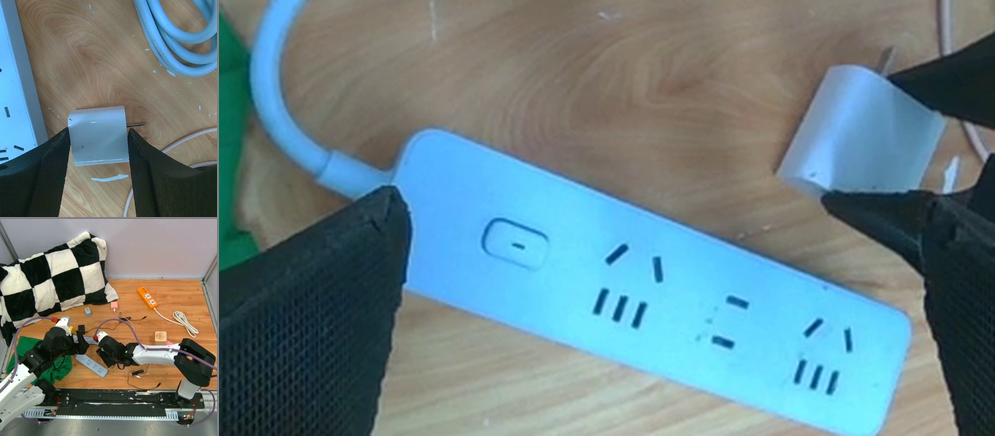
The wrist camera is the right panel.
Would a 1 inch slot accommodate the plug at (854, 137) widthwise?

no

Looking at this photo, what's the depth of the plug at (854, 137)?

11.8 inches

